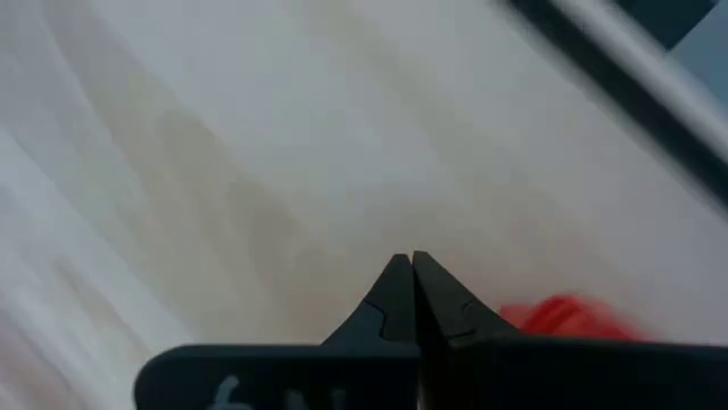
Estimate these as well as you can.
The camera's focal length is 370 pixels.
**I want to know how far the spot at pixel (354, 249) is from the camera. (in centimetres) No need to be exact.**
16 cm

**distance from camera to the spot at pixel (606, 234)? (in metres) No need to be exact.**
0.15 m

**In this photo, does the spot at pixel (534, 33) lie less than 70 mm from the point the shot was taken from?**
no

